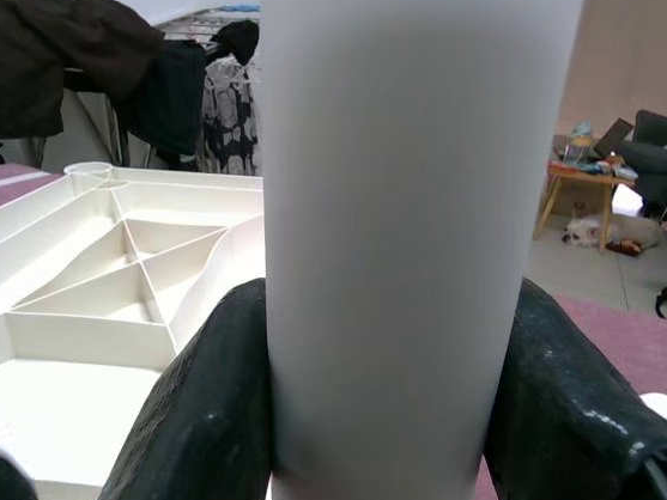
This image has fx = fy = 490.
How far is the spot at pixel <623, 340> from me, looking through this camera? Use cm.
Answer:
About 38.1 cm.
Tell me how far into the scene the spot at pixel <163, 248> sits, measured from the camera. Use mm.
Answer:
About 427 mm.
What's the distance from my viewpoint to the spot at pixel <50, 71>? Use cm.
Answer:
About 87.5 cm.
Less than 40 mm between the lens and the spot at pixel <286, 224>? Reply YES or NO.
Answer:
NO.
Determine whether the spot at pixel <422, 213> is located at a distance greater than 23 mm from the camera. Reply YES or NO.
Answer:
YES.
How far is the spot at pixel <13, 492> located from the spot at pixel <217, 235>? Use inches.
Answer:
About 11.0 in.
